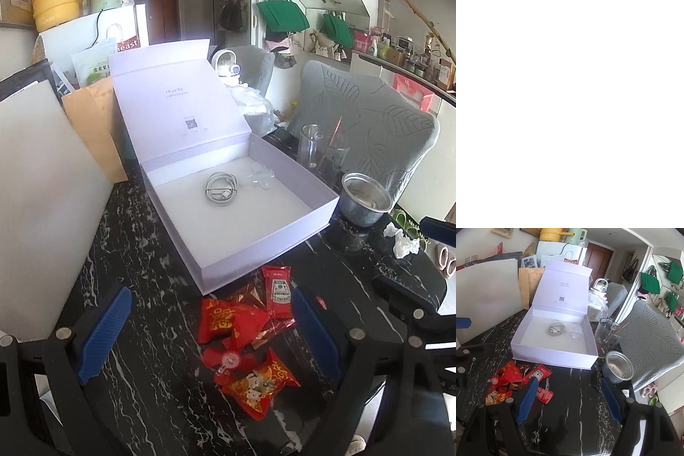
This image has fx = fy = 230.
With the black marble table at pixel (153,353) as zero, what's the depth of the point at (272,40)? [cm]
Around 123.2 centimeters deeper.
How far is it from the black marble table at pixel (153,353) over to the crumpled tissue at pixel (405,242)? [cm]
Somewhere around 39.7 centimeters.
i need the depth for the crumpled tissue at pixel (405,242)
[cm]
Maybe 29.2 centimeters.
More than 50 centimeters between the camera and the point at (169,281)?
No
Are the camera and the point at (105,114) separated by more than 50 centimeters?
No
